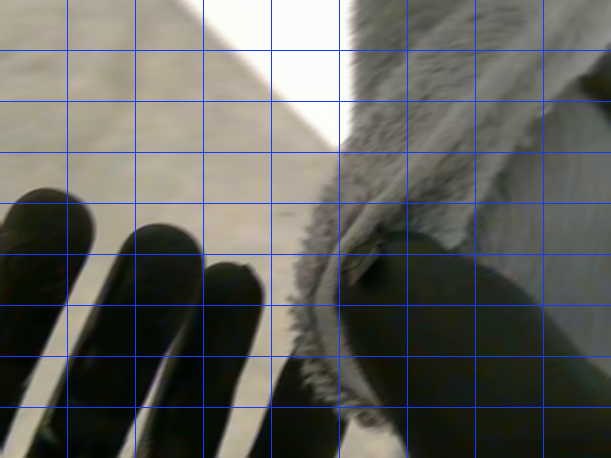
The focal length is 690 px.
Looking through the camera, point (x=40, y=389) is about 63cm away.
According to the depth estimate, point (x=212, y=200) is 73cm from the camera.
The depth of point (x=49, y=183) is 62cm.
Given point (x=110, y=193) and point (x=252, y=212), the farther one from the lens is point (x=252, y=212).
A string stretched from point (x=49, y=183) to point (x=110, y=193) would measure 6cm.
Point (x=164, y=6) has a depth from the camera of 67cm.
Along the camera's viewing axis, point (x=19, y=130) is 60cm out.
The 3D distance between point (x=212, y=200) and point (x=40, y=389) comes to 25cm.
